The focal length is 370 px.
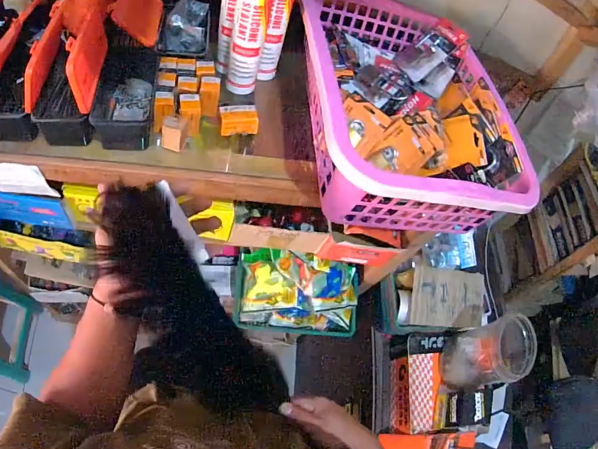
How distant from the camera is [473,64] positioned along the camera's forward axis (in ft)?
1.79

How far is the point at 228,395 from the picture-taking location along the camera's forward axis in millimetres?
394

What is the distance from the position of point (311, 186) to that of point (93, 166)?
30.2 centimetres

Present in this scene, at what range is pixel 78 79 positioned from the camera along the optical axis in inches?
12.97

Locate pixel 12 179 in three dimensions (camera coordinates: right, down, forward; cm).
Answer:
(-40.8, -6.0, 41.5)

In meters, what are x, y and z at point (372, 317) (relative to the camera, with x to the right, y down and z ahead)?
(0.200, 0.241, 0.943)

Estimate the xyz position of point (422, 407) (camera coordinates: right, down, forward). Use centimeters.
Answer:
(31.4, 42.2, 76.9)

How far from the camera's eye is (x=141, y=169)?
459 millimetres

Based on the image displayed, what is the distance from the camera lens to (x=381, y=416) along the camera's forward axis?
32.76 inches

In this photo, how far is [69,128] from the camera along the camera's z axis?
0.40 meters

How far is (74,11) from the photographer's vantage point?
353 mm

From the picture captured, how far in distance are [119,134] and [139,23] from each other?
0.18 meters

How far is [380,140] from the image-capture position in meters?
0.52

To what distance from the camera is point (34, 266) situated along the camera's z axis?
797mm
